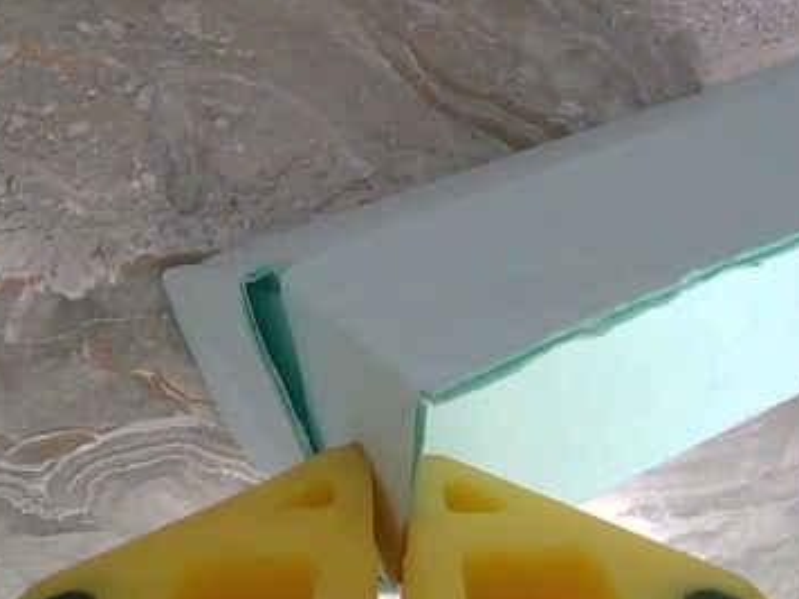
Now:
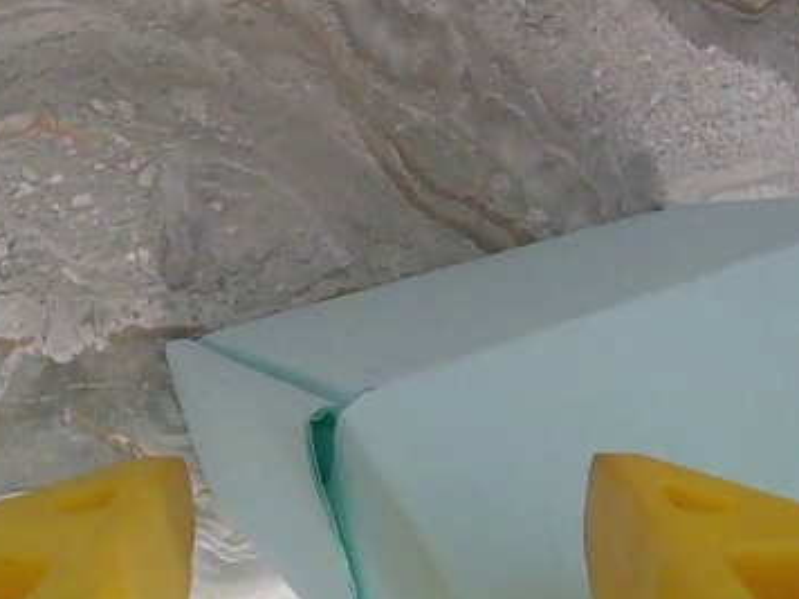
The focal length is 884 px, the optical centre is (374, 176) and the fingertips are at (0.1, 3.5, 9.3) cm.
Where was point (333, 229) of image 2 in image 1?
[349, 139]
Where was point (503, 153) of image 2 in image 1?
[528, 44]
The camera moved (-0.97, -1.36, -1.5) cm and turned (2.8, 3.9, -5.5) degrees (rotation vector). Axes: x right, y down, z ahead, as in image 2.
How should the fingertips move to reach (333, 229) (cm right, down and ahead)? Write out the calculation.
Same point in image 1: (349, 139)
Lens distortion: small
Corrected for the turn = (349, 139) rotated by (-2.8, -3.9, 5.5) degrees = (290, 177)
Parallax in y = 177 - 229 = -52 px
Pixels from centre = 177 - 176 = 1 px
Depth = (focal length * move down - pixels from centre * move ahead) / parallax = (884 * (-1.36) - 1 * (-1.5)) / (-52) = (-1202.24 - (-1.5)) / (-52) = -1200.74 / (-52) = 23.1 cm
Right of the camera = (x - centre x) * depth / focal length = (333 - 374) * 23.1 / 884 = -1.1 cm
Down from the camera = (y - centre y) * depth / focal length = (229 - 176) * 23.1 / 884 = 1.4 cm
From the fingertips = (right, down, depth) - fingertips = (-1.1, 1.4, 23.1) - (0.1, 3.5, 9.3) = (-1.2, -2.1, 13.8) cm
Would closing now pinch that exact spot? no
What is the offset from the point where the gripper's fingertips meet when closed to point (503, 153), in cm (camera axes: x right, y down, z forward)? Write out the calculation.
Same point in image 1: (528, 44)
Lens distortion: small
Corrected for the turn = (528, 44) rotated by (-2.8, -3.9, 5.5) degrees = (476, 101)
Parallax in y = 101 - 153 = -52 px
Pixels from centre = 101 - 176 = -75 px
Depth = (focal length * move down - pixels from centre * move ahead) / parallax = (884 * (-1.36) - (-75) * (-1.5)) / (-52) = (-1202.24 - 112.5) / (-52) = -1314.74 / (-52) = 25.3 cm
Right of the camera = (x - centre x) * depth / focal length = (503 - 374) * 25.3 / 884 = 3.7 cm
Down from the camera = (y - centre y) * depth / focal length = (153 - 176) * 25.3 / 884 = -0.7 cm
From the fingertips = (right, down, depth) - fingertips = (3.7, -0.7, 25.3) - (0.1, 3.5, 9.3) = (3.6, -4.2, 16.0) cm
Would closing now pinch that exact spot? no
